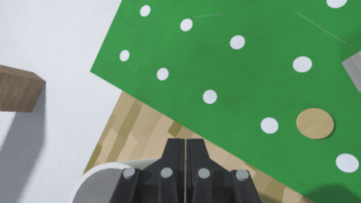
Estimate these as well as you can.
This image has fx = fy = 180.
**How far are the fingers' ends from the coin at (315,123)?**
11 centimetres

